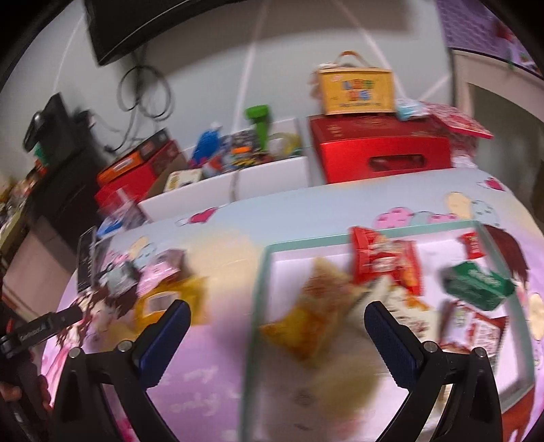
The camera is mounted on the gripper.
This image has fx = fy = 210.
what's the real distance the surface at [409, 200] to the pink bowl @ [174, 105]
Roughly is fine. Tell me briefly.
This photo doesn't show any pink bowl.
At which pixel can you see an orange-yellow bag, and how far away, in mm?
[311, 314], 160 millimeters
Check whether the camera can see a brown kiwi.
nope
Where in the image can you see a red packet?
[384, 258]
